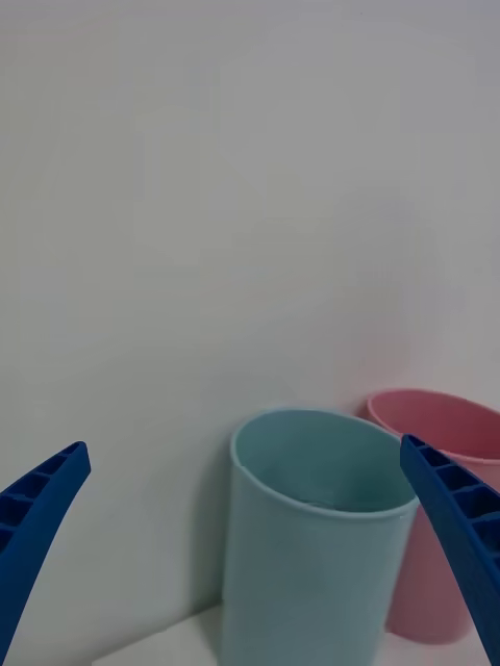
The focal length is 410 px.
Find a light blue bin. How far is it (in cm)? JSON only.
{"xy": [314, 562], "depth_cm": 28.8}
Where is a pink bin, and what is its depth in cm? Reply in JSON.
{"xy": [431, 416], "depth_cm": 51.3}
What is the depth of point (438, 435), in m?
0.51
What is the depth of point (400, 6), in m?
0.38
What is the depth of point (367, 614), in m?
0.32
